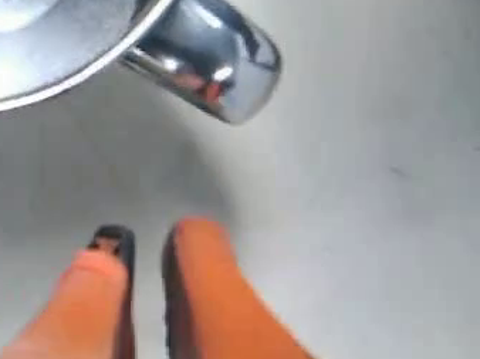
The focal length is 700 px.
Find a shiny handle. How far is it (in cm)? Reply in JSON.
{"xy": [208, 54], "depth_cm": 12.1}
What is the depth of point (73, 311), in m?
0.09
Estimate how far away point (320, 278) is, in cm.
18.9
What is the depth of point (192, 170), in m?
0.19
